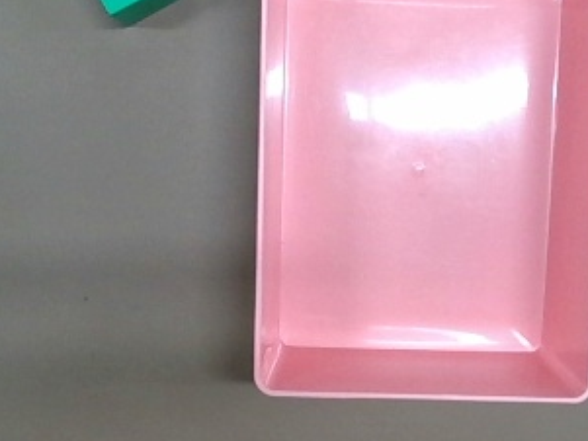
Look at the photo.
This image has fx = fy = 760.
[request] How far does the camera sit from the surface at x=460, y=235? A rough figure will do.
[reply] That's 62 cm.
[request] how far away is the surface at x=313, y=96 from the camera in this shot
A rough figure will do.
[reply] Approximately 61 cm.
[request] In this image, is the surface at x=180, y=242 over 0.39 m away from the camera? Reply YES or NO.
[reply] YES.
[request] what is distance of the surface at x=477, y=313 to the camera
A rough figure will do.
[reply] The camera is 62 cm from the surface at x=477, y=313.
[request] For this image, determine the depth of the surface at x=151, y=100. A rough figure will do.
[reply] The camera is 62 cm from the surface at x=151, y=100.
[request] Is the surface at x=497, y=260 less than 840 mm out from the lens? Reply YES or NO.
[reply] YES.
